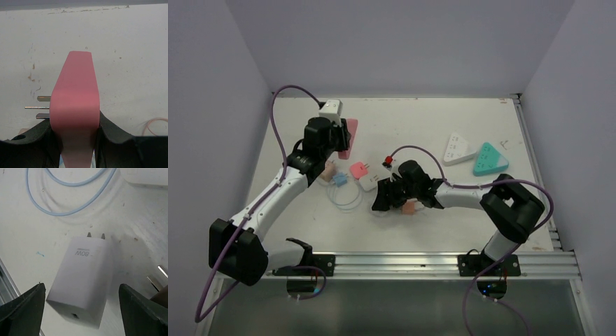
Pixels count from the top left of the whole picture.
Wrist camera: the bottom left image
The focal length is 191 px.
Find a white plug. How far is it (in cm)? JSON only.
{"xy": [82, 279], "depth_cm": 13.6}
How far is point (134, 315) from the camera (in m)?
0.106
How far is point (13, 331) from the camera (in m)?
0.084
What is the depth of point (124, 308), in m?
0.130
